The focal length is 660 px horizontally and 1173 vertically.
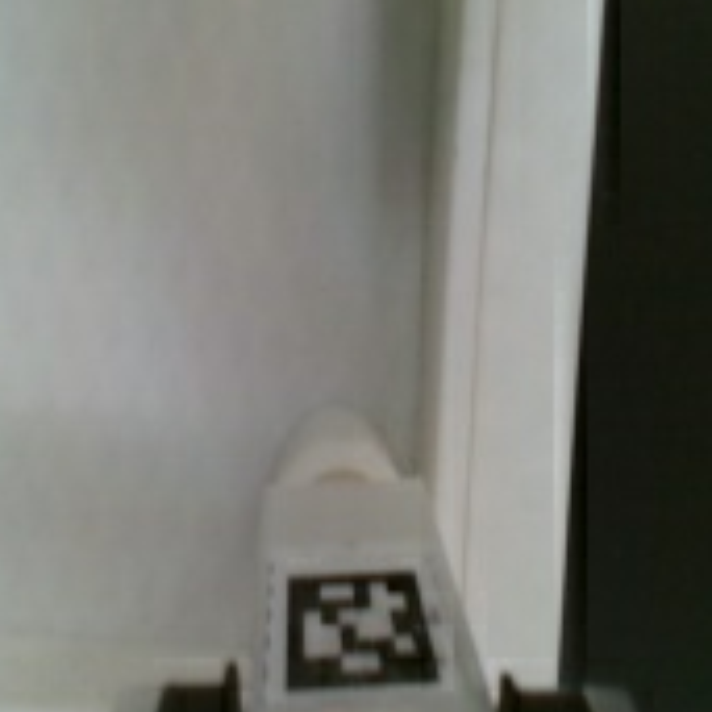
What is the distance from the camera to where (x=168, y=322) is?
15.4 cm

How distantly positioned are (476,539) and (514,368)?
0.069ft

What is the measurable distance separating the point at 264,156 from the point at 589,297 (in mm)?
81

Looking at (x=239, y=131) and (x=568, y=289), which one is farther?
(x=239, y=131)

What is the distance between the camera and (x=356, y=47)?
0.154 m

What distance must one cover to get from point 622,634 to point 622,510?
1.8 centimetres

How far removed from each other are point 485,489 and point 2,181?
0.378 feet

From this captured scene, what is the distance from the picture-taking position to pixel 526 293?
0.435 ft

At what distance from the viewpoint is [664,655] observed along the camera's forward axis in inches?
6.70

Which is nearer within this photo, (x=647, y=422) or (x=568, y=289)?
(x=568, y=289)

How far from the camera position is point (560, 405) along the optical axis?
13.4cm

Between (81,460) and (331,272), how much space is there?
0.213 feet

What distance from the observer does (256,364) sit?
15.7 cm

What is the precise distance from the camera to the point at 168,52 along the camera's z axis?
15.1 centimetres

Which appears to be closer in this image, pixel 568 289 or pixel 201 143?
pixel 568 289

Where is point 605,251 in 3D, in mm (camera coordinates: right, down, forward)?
(60, -14, 162)

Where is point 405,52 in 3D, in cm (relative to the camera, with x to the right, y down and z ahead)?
(1.2, -4.0, 15.4)

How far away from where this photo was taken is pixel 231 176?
15.3cm

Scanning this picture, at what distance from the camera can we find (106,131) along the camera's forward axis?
151 mm

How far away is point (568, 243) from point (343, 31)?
0.190 feet

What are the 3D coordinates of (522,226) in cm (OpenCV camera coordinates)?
(3.3, -1.4, 13.2)
